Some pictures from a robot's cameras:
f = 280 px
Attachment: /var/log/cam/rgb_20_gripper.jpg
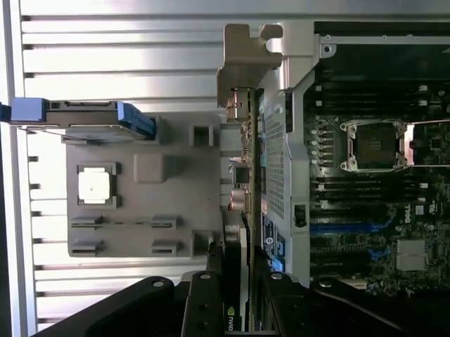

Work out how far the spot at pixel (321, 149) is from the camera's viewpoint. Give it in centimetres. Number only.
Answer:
39
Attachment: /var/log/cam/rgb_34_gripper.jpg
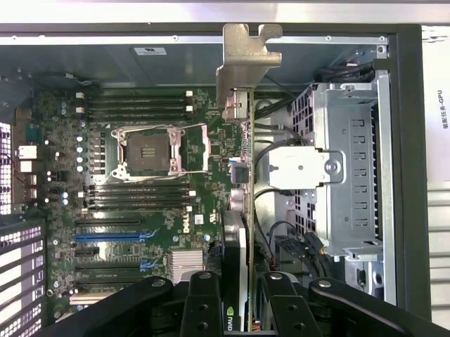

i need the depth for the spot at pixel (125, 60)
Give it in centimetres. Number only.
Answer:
29
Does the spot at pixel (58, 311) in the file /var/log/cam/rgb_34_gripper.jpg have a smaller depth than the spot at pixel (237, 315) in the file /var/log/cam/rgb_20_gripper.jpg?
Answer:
no
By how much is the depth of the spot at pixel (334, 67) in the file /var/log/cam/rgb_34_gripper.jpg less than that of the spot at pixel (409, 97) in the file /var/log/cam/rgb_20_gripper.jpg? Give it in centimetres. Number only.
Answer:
8
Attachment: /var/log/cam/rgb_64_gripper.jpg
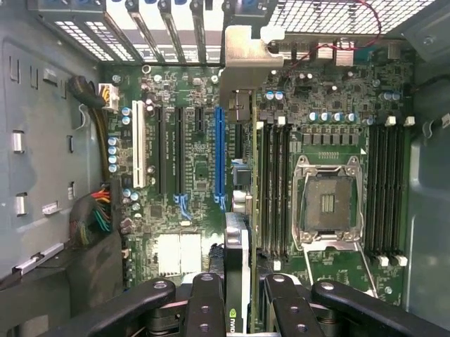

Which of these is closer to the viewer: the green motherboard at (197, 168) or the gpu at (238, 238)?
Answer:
gpu
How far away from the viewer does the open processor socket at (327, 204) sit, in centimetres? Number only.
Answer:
30
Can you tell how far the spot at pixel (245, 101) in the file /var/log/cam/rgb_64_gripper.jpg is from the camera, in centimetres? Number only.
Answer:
14
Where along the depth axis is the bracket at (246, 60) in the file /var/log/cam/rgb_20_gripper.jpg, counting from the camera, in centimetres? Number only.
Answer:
12
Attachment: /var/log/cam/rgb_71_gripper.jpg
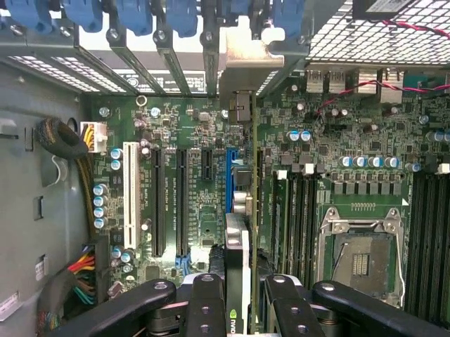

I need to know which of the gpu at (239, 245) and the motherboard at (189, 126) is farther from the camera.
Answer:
motherboard
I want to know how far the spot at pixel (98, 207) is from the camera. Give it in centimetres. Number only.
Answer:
23
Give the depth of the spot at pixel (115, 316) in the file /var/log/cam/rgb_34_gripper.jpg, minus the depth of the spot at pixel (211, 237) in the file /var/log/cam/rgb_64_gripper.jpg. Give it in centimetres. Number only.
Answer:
-22
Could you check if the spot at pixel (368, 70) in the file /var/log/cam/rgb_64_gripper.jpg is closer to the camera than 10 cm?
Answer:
no
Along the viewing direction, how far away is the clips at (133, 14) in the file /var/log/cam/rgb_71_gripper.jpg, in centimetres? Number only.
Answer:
11
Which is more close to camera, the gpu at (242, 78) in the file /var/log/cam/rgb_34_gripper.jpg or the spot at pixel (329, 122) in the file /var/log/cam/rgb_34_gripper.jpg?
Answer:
gpu at (242, 78) in the file /var/log/cam/rgb_34_gripper.jpg
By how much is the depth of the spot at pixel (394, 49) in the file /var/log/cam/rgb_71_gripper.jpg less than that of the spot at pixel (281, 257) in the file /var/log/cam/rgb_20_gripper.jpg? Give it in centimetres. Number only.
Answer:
10
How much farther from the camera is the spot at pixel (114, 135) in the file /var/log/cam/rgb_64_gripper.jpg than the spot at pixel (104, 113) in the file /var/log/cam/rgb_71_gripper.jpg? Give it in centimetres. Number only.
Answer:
6
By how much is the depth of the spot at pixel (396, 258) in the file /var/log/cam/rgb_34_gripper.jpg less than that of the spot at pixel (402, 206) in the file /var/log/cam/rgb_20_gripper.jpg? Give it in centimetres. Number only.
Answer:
15
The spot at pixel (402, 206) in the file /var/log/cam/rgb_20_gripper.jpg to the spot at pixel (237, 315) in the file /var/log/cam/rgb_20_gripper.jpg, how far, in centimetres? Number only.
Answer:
37
